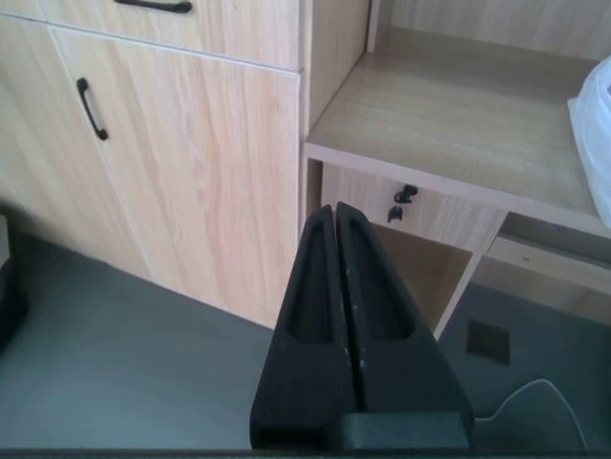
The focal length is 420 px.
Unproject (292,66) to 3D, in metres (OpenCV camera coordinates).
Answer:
(-0.018, -0.221, 0.571)

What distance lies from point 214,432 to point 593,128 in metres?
0.932

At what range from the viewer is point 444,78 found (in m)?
0.780

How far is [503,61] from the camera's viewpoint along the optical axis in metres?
0.823

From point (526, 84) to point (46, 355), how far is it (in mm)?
1256

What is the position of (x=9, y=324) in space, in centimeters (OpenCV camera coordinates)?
(-76.9, 24.7, 105.4)

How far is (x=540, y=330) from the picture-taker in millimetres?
1185

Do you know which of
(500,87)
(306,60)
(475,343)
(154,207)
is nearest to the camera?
(306,60)

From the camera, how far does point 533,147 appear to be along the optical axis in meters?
0.661

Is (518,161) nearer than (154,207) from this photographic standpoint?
Yes

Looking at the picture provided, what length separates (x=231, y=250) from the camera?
2.951ft

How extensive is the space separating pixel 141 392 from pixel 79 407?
147 millimetres

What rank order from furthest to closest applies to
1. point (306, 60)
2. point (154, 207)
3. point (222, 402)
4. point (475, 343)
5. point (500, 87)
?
point (475, 343) → point (222, 402) → point (154, 207) → point (500, 87) → point (306, 60)

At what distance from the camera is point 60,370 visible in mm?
1031

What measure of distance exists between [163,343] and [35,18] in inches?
30.46

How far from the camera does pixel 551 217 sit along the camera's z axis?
1.939 ft

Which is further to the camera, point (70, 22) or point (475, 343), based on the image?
point (475, 343)

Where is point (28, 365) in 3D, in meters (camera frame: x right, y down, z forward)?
(-0.707, 0.347, 1.036)

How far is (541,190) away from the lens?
60.0 centimetres

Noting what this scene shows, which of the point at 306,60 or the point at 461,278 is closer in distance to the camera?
the point at 306,60

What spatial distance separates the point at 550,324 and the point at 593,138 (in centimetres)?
81.6

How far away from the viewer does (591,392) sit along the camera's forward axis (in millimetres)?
1081

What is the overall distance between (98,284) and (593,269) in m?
1.179
